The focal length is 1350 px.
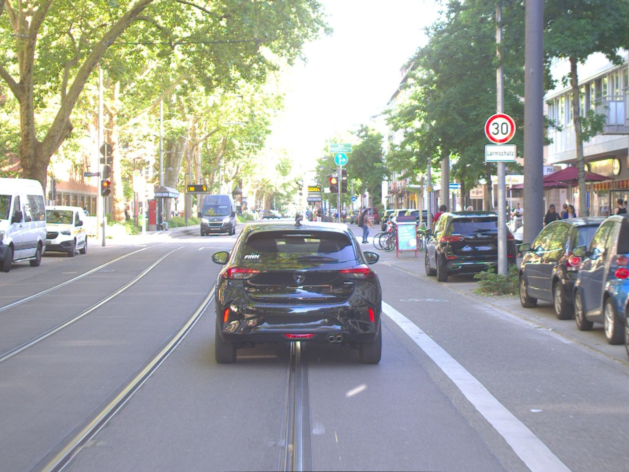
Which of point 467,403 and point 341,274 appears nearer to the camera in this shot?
point 467,403

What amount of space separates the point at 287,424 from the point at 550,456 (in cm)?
212

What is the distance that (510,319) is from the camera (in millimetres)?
20100

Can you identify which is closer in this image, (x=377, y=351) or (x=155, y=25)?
(x=377, y=351)

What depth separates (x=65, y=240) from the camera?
156 feet

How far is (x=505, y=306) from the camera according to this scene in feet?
74.7

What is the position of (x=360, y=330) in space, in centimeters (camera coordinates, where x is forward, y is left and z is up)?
(1286, -44, -89)

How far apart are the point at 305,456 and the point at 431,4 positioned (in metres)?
38.6

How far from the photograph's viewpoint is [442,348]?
15.6m

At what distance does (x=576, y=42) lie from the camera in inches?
1003

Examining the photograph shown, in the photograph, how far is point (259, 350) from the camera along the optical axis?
43.5ft

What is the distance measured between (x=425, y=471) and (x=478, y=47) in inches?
1499

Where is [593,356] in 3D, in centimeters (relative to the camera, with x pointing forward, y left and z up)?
(1516, -314, -134)

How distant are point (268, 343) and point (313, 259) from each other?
0.93 meters

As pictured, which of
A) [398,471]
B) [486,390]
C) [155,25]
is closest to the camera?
[398,471]

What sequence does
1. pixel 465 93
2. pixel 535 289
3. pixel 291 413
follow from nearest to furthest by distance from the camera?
1. pixel 291 413
2. pixel 535 289
3. pixel 465 93

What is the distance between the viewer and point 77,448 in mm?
8965

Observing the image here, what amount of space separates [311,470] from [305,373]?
5207 millimetres

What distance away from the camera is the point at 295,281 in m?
12.9

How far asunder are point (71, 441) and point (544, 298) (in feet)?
45.4

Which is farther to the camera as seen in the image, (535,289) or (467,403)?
(535,289)

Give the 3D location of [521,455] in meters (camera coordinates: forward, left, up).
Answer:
(8.78, -1.35, -1.42)

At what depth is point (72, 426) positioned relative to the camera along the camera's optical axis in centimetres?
977
